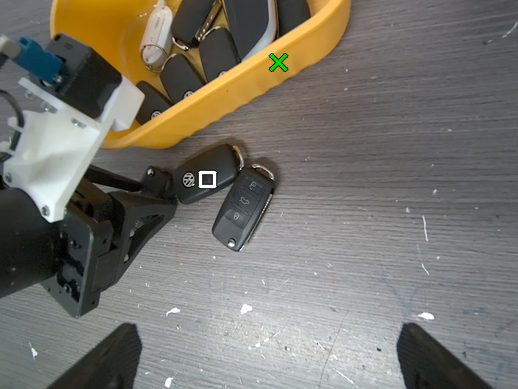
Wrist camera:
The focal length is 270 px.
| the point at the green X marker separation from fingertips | 153 millimetres |
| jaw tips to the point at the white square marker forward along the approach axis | 145 millimetres |
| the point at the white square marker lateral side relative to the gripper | left |
